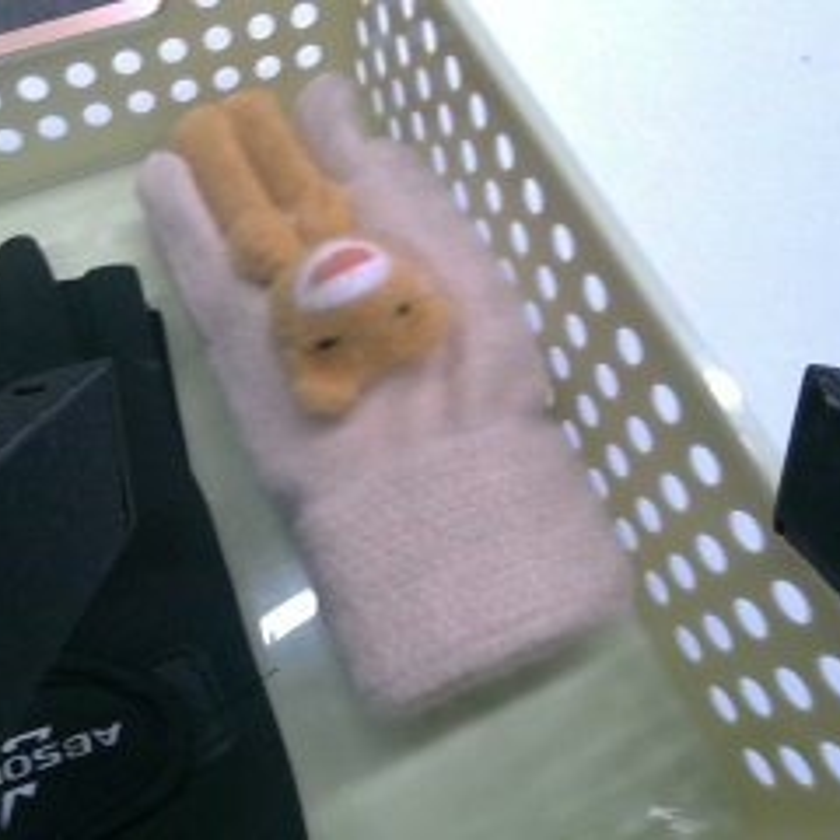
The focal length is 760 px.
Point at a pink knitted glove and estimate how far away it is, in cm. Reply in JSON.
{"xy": [470, 568], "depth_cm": 16.9}
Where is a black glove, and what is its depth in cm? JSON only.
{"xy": [145, 757], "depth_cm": 15.7}
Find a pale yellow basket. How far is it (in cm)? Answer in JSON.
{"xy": [729, 722], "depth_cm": 17.6}
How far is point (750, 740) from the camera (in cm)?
17.0
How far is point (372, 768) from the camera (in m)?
0.187
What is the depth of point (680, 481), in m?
0.164
